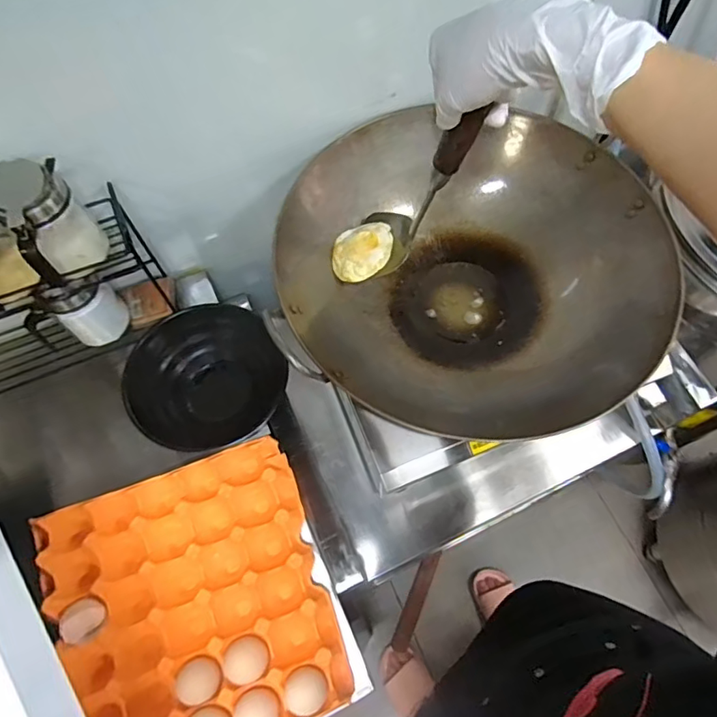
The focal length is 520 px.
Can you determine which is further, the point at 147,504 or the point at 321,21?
the point at 321,21

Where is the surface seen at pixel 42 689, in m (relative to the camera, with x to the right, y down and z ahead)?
(-0.184, 0.195, 0.317)

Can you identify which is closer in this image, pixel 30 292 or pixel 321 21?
pixel 30 292

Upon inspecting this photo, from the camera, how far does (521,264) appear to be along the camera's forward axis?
703 mm

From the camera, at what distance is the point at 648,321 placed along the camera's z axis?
1.866 ft

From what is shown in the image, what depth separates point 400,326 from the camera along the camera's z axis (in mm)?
689

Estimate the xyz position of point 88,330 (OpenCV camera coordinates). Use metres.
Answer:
(-0.353, -0.037, 0.717)

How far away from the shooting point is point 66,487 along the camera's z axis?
35.81 inches

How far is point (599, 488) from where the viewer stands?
1348mm

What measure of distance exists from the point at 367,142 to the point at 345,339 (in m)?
0.263

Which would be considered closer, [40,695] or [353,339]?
[40,695]

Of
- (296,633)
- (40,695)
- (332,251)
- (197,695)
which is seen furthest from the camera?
(332,251)

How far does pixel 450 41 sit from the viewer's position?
327 millimetres

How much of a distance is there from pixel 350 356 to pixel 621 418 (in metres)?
0.469

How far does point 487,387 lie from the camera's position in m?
0.597

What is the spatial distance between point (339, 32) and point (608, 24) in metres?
0.669

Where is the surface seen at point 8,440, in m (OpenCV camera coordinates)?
(-0.559, 0.135, 0.882)

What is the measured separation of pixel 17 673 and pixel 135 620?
30.5cm

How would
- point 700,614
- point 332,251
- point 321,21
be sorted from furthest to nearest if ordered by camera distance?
point 700,614 > point 321,21 > point 332,251

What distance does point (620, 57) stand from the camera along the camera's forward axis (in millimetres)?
260

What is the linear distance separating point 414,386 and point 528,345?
0.169 metres

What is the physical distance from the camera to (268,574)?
574 mm

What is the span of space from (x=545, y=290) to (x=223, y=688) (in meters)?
0.598
